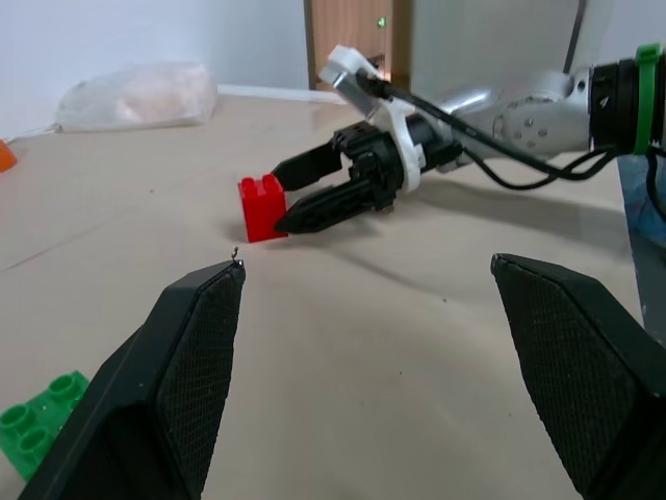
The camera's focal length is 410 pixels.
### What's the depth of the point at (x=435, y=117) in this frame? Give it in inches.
roughly 11.2 in

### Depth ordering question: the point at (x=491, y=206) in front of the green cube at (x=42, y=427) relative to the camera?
no

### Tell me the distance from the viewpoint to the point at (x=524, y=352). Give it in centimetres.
roughly 8.8 cm

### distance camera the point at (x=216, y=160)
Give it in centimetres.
roughly 46.9 cm

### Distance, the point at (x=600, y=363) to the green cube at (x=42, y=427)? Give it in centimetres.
roughly 16.5 cm

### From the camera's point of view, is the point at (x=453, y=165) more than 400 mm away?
no

